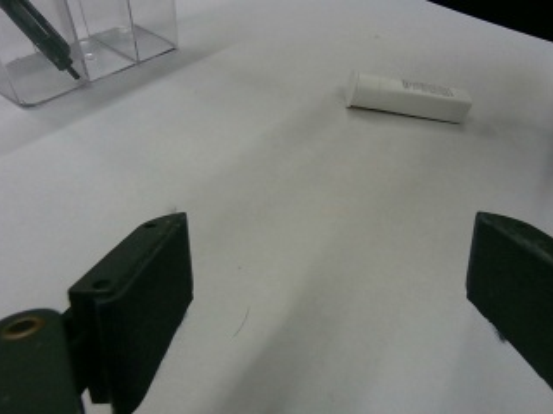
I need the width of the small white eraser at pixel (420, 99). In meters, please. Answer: approximately 0.023 m
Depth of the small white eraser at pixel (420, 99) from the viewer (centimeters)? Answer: approximately 26.3 cm
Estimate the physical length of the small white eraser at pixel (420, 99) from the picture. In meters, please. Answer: approximately 0.088 m
